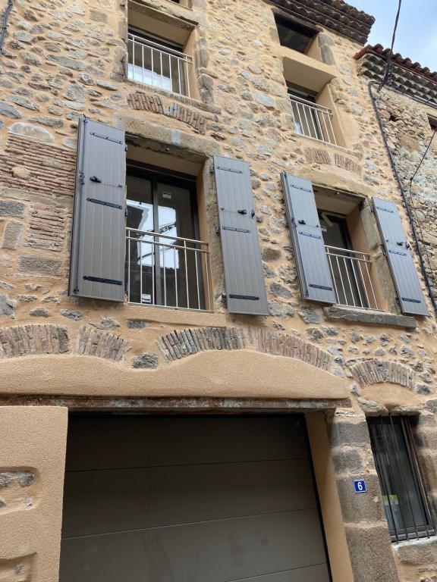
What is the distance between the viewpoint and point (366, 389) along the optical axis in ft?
13.3

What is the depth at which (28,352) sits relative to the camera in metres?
2.84

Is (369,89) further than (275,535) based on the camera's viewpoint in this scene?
Yes

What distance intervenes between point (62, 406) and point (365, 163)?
5.02 m

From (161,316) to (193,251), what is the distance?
121 cm

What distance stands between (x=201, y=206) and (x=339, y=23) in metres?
5.11

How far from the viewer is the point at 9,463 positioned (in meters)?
2.49

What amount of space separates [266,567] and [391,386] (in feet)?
6.83

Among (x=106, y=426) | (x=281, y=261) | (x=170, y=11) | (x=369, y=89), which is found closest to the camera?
(x=106, y=426)

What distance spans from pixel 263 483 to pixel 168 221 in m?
2.82

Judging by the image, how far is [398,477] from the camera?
13.1 ft

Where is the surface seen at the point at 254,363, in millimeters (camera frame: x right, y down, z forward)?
(316, 635, 3574)

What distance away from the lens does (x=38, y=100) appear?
385cm

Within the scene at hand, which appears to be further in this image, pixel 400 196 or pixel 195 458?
pixel 400 196

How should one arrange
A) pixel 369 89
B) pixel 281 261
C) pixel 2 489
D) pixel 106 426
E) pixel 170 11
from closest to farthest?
pixel 2 489
pixel 106 426
pixel 281 261
pixel 170 11
pixel 369 89

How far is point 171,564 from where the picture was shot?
128 inches

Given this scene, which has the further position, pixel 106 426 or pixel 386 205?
pixel 386 205

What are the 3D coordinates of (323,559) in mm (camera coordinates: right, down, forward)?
(958, 2451, 3719)

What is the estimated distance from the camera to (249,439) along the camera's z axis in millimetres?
4039

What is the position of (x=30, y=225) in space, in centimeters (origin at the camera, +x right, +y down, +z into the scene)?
(-151, -53, 328)

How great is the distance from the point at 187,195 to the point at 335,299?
6.71ft

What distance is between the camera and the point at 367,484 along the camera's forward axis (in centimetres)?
359

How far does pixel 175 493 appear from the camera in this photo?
3502 mm
